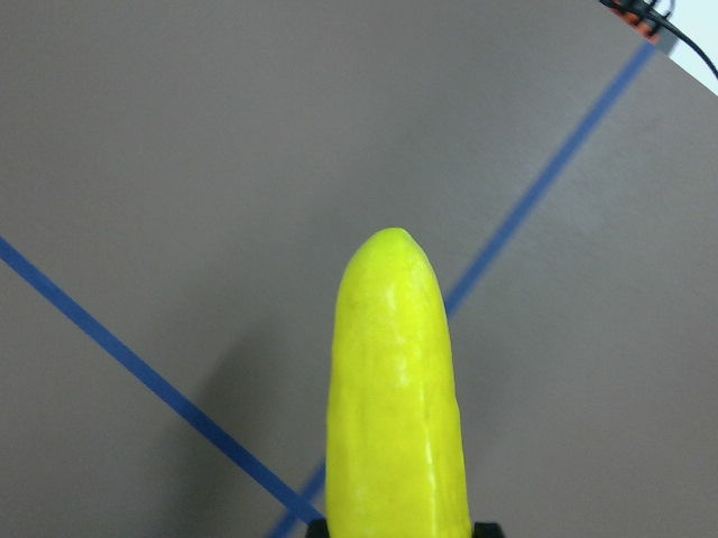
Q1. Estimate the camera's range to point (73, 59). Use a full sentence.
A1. Relative to the camera, point (73, 59) sits at a depth of 13.8 inches.

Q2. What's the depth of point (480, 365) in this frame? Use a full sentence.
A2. The distance from the camera to point (480, 365) comes out to 13.2 inches.

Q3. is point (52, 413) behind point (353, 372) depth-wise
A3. Yes

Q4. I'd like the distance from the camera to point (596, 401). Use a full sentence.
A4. The camera sees point (596, 401) at a depth of 13.3 inches.

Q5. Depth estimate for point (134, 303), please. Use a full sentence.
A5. In camera coordinates, point (134, 303) has a depth of 13.0 inches.

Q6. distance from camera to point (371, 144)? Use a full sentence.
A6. The estimated depth of point (371, 144) from the camera is 13.9 inches.

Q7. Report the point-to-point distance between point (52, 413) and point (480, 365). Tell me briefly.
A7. Straight-line distance, point (52, 413) to point (480, 365): 10.6 inches.

